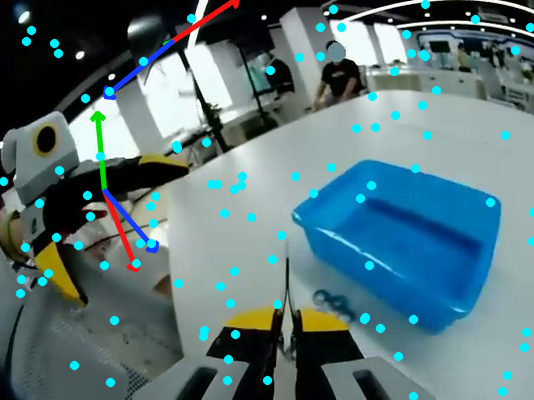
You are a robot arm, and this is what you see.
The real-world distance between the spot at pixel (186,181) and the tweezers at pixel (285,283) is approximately 0.563 meters.
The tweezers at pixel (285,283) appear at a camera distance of 0.183 meters.
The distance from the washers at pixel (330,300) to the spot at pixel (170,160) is 0.187 meters.
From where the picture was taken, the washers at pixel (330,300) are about 0.158 meters away.
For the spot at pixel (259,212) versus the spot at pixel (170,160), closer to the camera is the spot at pixel (170,160).
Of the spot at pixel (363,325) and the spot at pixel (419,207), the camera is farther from the spot at pixel (419,207).
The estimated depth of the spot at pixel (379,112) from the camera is 0.570 meters.
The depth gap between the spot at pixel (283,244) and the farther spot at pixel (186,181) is 0.408 meters.
